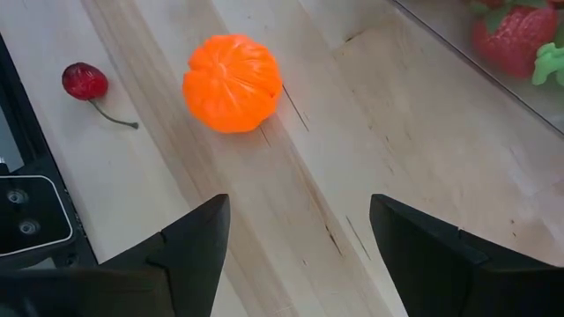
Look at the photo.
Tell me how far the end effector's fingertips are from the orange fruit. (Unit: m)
0.068 m
